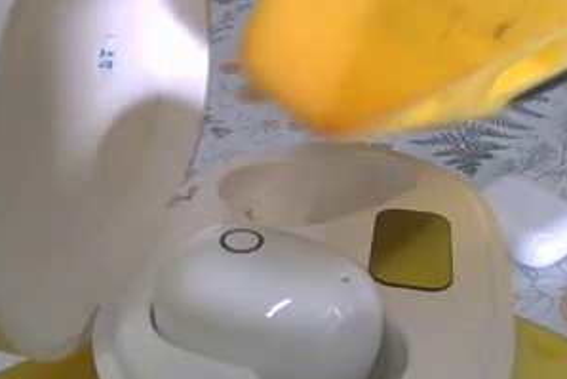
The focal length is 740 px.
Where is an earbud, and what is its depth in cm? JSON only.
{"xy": [263, 299], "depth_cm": 6.2}
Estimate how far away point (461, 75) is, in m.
0.08
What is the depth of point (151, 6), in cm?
8.9
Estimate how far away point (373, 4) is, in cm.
8.1
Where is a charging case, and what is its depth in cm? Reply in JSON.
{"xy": [52, 269], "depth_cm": 6.5}
